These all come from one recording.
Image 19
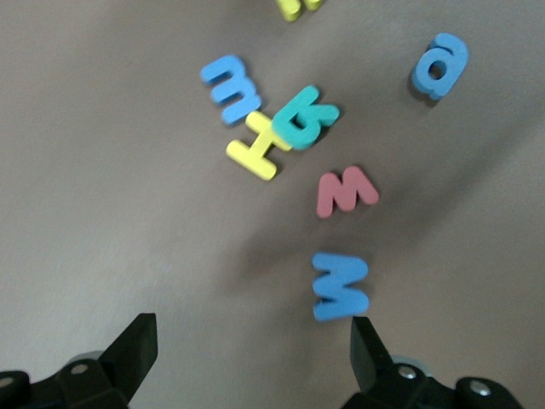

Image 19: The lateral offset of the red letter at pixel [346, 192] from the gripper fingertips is 5 cm to the right.
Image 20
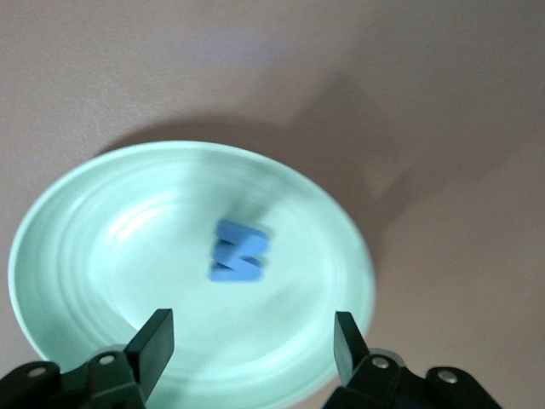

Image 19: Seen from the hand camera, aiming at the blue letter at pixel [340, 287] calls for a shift up.
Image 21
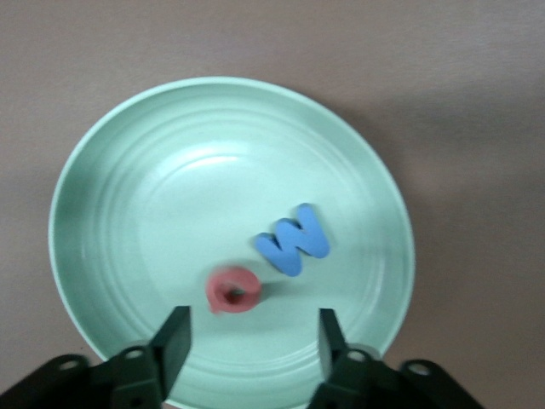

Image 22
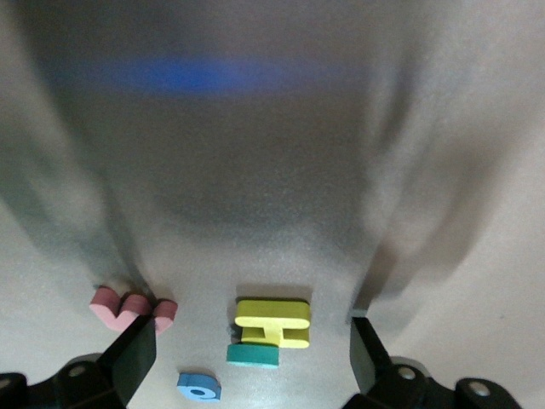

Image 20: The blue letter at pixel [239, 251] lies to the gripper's left.
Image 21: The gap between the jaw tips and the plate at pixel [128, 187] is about 11 cm.
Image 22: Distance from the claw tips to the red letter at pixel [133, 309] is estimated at 6 cm.
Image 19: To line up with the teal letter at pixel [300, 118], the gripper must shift right.
